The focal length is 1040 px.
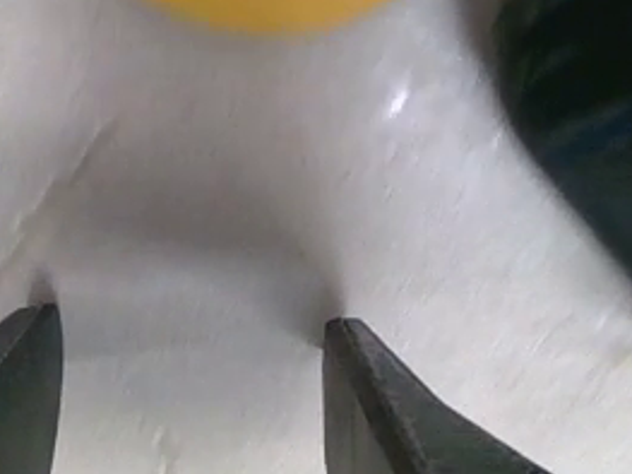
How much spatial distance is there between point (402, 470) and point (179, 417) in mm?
77

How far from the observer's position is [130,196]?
138mm

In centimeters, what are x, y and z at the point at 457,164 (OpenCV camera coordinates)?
(1.9, -1.0, 14.1)

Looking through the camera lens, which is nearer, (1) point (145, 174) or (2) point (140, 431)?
(1) point (145, 174)

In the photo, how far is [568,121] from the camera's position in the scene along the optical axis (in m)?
0.117

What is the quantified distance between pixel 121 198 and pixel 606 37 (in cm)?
6.6

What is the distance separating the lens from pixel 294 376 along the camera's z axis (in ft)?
0.527

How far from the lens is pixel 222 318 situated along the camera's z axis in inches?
6.00

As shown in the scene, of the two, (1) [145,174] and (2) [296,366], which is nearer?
(1) [145,174]

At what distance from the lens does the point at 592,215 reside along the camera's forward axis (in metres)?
0.129

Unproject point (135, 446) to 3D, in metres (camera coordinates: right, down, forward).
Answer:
(-0.029, 0.033, 0.166)

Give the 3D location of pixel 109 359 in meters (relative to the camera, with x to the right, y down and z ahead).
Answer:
(-0.031, 0.018, 0.155)

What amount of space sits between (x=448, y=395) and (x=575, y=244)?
0.107 ft

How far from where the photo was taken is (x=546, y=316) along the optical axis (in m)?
0.159

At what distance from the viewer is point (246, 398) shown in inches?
6.39

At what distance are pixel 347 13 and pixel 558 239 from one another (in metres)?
0.049

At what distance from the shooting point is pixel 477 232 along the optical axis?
0.148 m

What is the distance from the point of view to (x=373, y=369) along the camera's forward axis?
0.392 ft

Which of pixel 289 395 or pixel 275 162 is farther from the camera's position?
pixel 289 395

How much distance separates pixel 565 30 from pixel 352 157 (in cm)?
3.9

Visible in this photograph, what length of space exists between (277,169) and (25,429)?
4.6cm
